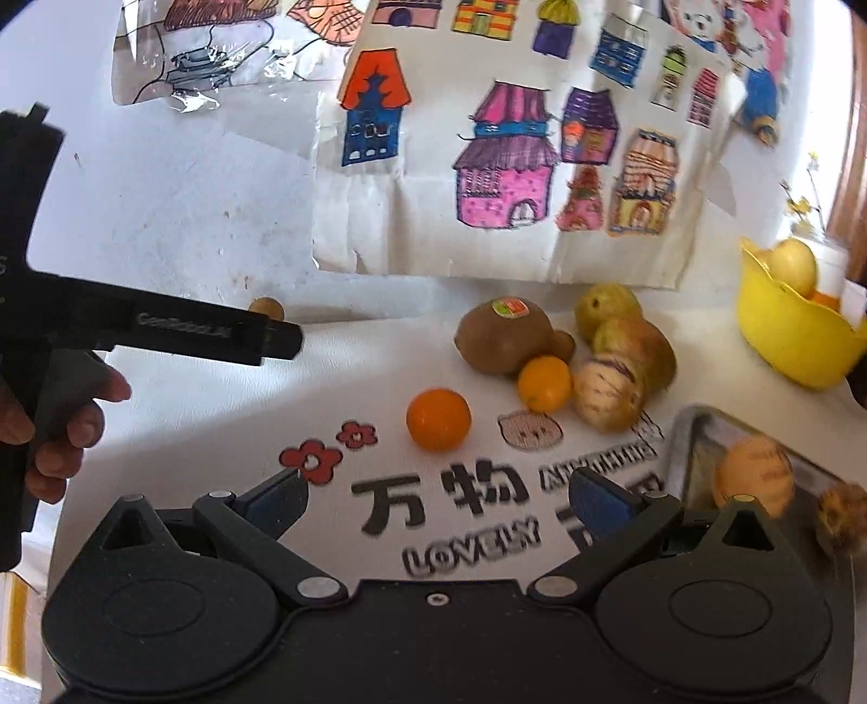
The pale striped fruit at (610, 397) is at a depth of 21.1 cm.
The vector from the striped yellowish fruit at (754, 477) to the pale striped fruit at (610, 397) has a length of 9.6 cm.
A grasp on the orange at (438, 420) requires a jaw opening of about 3.3 cm.
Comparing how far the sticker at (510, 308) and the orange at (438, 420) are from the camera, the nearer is the orange.
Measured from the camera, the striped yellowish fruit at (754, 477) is 16.0 cm away.
